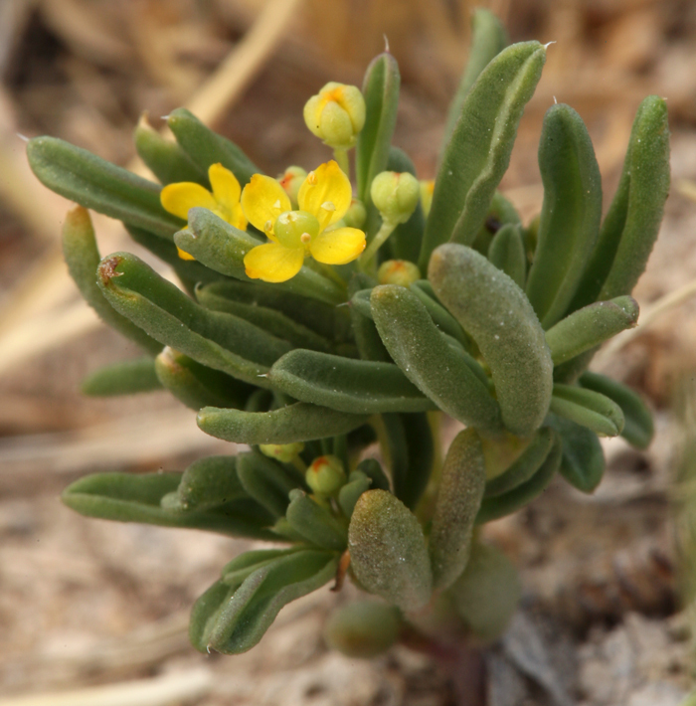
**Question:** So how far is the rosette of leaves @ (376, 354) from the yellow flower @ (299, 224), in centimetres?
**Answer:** 0.9 centimetres.

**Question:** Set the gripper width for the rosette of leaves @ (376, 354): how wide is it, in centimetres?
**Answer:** 3.5 centimetres.

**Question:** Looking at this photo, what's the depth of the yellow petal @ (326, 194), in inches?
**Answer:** 2.4 inches.

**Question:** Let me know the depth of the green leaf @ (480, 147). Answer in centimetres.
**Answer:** 6.3 centimetres.

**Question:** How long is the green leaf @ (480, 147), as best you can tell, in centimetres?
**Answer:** 1.3 centimetres.

